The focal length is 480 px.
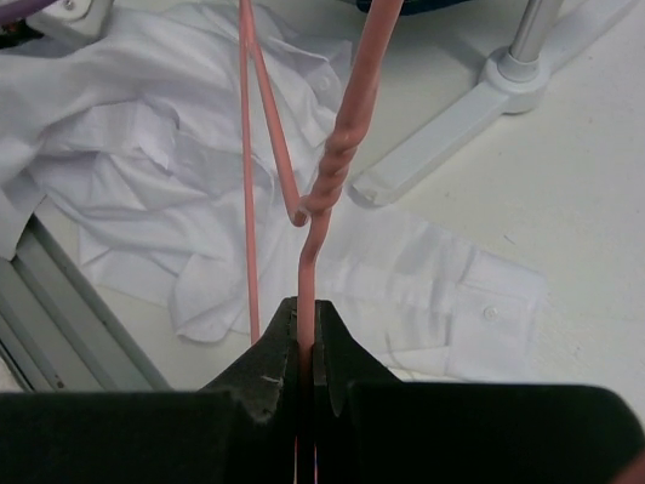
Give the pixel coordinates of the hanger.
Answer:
(329, 184)

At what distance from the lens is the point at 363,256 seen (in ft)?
1.24

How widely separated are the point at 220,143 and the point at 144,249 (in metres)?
0.11

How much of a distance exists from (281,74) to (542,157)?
235mm

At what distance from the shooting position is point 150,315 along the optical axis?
14.47 inches

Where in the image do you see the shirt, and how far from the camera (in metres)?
[146,147], 0.331 metres

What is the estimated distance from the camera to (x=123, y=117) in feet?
1.03

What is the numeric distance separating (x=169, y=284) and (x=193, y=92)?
0.15m

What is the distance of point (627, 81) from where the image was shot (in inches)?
17.54

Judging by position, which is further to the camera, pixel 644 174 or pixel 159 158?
pixel 644 174

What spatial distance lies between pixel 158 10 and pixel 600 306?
0.49 metres

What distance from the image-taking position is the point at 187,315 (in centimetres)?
32.8

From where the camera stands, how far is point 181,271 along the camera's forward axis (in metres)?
0.34

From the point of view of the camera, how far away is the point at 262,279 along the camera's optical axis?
37.3cm

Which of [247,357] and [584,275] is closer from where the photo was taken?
[247,357]

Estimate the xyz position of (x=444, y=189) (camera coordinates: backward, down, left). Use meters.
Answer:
(-0.405, -0.044, -0.103)

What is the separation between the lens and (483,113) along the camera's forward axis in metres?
0.41

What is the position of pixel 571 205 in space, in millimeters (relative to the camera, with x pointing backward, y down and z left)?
(-400, -30, -207)

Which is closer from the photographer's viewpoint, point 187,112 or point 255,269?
point 187,112
